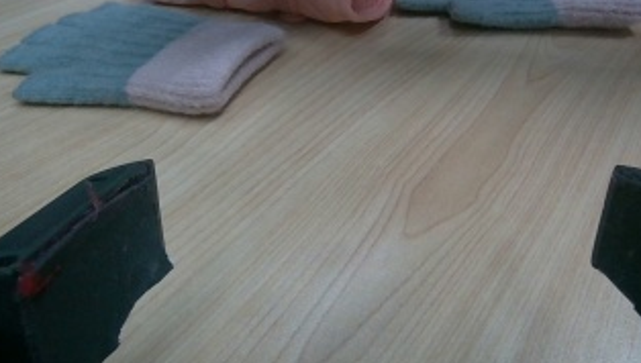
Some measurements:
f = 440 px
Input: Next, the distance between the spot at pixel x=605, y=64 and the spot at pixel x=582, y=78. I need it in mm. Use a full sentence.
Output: A string stretched from the spot at pixel x=605, y=64 to the spot at pixel x=582, y=78 would measure 23 mm.
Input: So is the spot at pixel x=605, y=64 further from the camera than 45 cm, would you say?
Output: No
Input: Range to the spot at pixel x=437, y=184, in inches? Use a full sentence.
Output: Looking through the camera, the spot at pixel x=437, y=184 is about 6.9 in away.
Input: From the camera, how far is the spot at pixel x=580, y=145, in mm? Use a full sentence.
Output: Seen from the camera, the spot at pixel x=580, y=145 lies at a depth of 188 mm.
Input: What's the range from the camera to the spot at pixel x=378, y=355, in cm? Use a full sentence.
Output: Looking through the camera, the spot at pixel x=378, y=355 is about 12.8 cm away.
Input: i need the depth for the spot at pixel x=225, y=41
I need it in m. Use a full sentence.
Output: In camera coordinates, the spot at pixel x=225, y=41 has a depth of 0.240 m.
